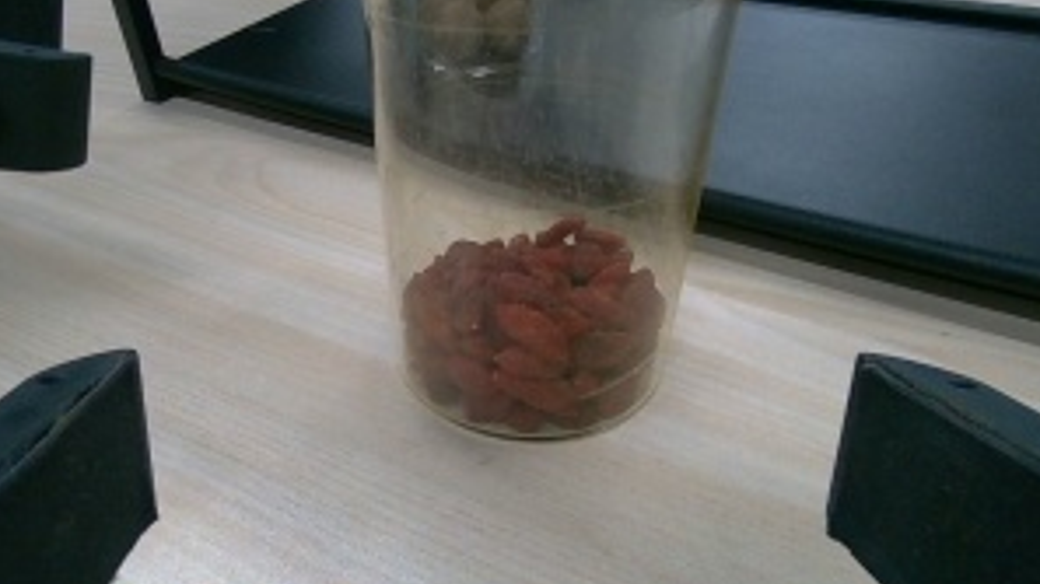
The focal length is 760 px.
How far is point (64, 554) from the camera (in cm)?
7.3
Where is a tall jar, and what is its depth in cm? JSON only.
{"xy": [551, 12], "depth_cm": 11.4}
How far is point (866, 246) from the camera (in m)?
0.196
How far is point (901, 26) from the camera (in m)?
0.314
